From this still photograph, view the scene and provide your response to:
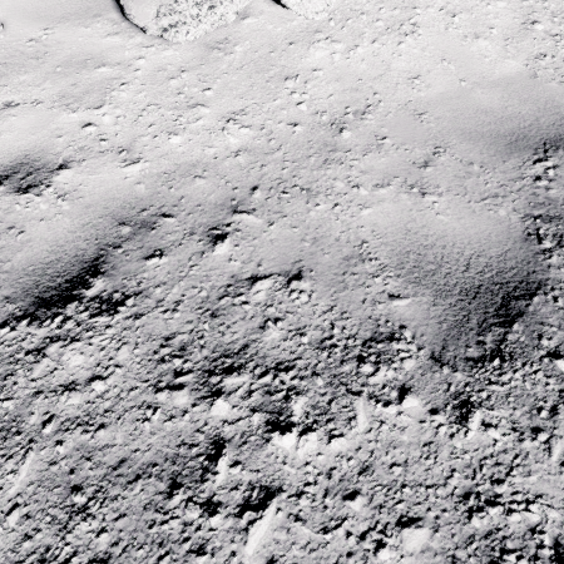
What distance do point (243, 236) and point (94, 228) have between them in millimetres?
917

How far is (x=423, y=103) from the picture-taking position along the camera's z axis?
122 inches

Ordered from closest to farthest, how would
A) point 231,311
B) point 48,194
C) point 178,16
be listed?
point 231,311 < point 48,194 < point 178,16

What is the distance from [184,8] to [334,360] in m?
3.07

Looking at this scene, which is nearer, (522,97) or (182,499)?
(182,499)

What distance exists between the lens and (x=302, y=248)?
2.26m

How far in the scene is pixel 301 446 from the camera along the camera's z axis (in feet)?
5.60

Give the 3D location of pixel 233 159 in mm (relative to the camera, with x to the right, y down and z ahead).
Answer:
(-342, -856, 2689)

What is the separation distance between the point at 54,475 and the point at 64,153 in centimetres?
205

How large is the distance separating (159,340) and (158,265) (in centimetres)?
46

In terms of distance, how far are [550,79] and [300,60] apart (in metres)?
2.03

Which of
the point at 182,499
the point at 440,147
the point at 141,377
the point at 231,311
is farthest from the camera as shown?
the point at 440,147

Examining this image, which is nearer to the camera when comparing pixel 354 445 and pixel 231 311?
pixel 354 445

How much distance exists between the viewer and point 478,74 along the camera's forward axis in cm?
328

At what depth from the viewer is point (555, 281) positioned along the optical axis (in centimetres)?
223

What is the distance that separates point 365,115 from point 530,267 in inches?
60.3

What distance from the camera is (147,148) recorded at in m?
2.69

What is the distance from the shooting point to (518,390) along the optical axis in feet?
6.22

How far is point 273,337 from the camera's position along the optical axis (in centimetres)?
196

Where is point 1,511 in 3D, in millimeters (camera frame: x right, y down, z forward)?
(-1068, 865, 1525)

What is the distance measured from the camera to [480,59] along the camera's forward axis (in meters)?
3.33

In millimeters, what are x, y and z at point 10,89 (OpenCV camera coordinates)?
(-2172, -1537, 2854)

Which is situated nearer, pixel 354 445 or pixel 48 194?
pixel 354 445
